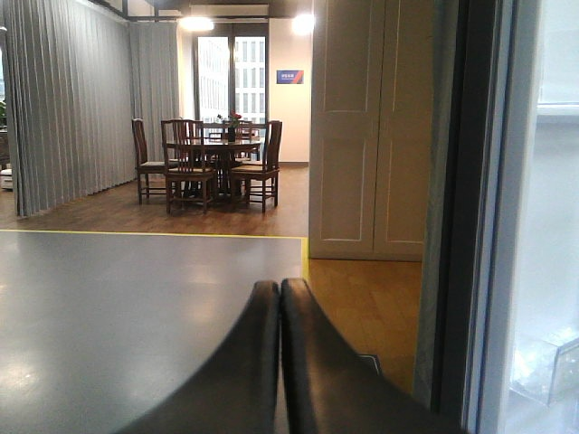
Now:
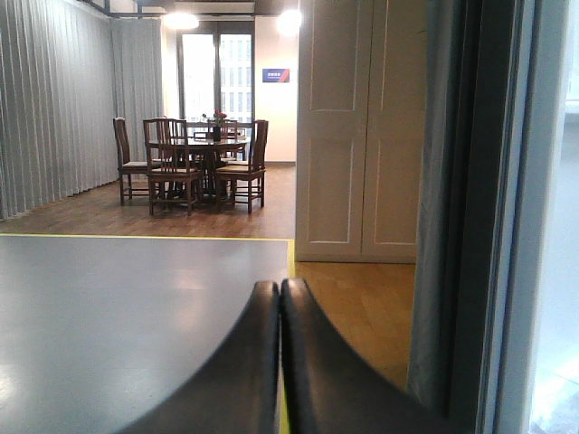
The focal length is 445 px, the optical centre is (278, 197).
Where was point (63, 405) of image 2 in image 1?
[89, 389]
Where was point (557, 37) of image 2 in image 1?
[529, 51]
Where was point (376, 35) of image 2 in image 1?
[388, 38]
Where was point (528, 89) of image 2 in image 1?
[506, 94]
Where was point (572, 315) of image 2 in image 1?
[553, 293]
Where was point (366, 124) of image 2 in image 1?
[378, 124]
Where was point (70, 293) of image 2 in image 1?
[92, 286]
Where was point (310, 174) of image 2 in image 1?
[323, 174]
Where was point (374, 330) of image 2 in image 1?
[384, 324]
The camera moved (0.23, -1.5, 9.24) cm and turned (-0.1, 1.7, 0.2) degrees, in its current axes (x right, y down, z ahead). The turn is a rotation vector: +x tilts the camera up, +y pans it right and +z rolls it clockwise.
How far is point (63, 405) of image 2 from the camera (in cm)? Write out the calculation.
Match in image 1: (89, 389)
Lens distortion: small
With the camera's turn undone = (89, 389) rotated by (0.1, -1.7, -0.2) degrees = (74, 391)
Shift in y = 391 - 405 = -14 px
Pixels from centre = 391 - 197 = 194 px
Depth = (focal length · move down - pixels from centre · move ahead) / shift = (445 · (-1.5) - 194 · 9.24) / (-14) = (-667.5 - 1792.56) / (-14) = -2460.06 / (-14) = 175.7 cm
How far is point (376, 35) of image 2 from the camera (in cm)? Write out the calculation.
Match in image 1: (388, 38)
Lens distortion: small
With the camera's turn undone = (388, 38) rotated by (0.1, -1.7, -0.2) degrees = (374, 38)
Shift in y = 38 - 35 = 3 px, too small to triangulate
Depth by eye ≈ 318.1 cm
